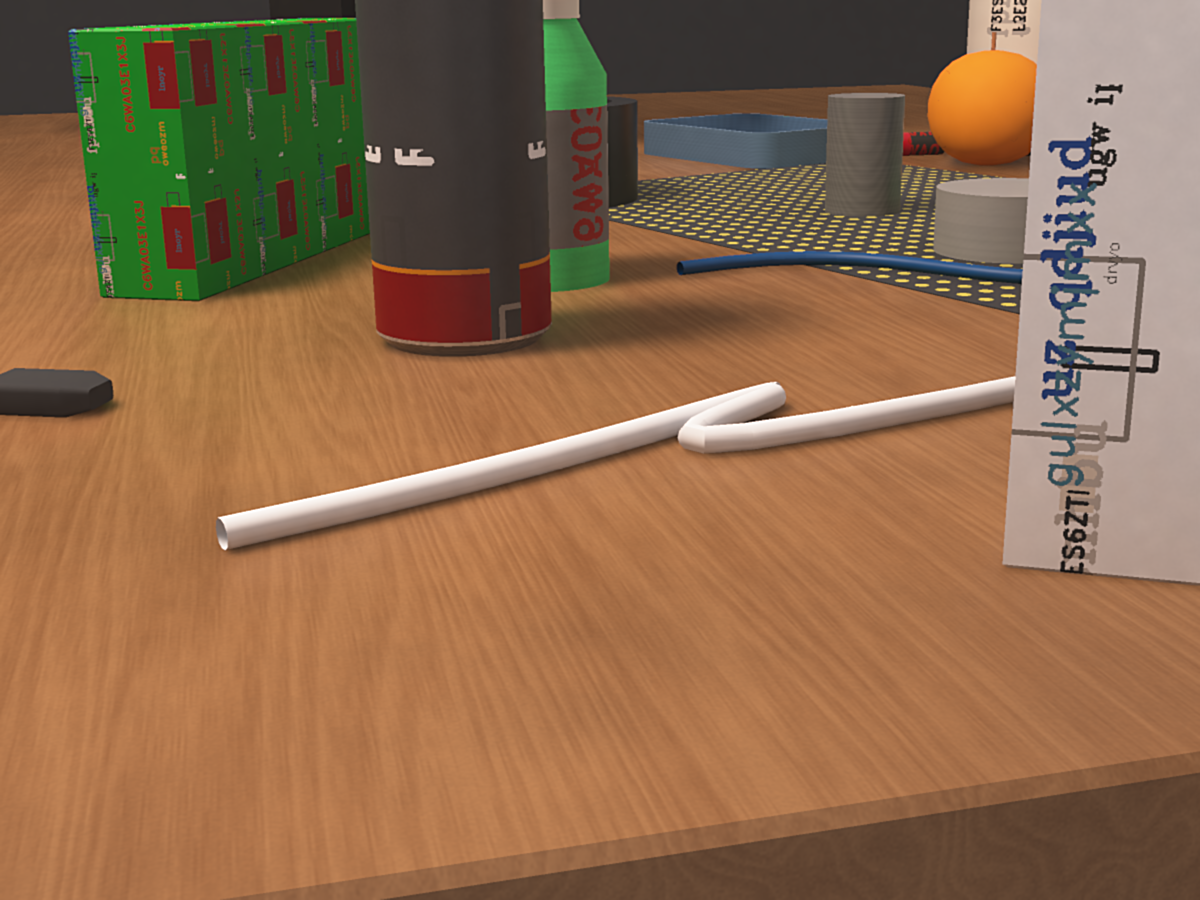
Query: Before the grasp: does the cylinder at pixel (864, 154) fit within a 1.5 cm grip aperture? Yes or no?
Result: no
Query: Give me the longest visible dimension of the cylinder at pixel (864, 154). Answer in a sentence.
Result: I'd put the cylinder at pixel (864, 154) at 5.4 cm.
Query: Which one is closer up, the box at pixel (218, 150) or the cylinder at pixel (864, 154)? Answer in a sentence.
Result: The nearer one is the box.
